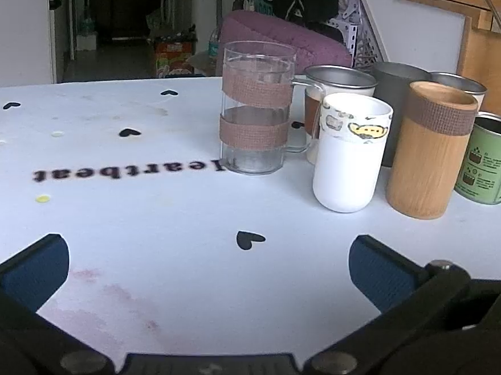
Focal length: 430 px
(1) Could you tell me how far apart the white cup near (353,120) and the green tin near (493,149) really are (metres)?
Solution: 0.175 metres
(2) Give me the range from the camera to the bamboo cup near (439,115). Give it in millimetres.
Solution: 315 millimetres
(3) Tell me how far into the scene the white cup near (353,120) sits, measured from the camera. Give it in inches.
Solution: 12.6 inches
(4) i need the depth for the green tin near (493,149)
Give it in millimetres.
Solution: 356 millimetres
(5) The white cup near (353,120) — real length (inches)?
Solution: 4.1 inches
